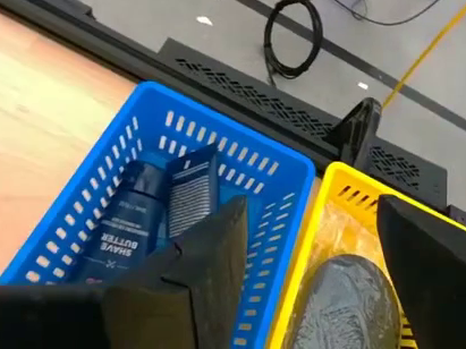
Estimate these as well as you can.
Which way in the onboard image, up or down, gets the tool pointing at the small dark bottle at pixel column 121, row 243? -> down
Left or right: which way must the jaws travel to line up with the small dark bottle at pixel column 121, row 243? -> left
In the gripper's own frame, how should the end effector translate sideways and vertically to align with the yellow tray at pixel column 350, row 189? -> right: 3.7 cm, down: 5.5 cm
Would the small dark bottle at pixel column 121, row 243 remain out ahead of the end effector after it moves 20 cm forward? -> no
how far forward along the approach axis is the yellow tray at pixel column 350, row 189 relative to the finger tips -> 11.8 cm
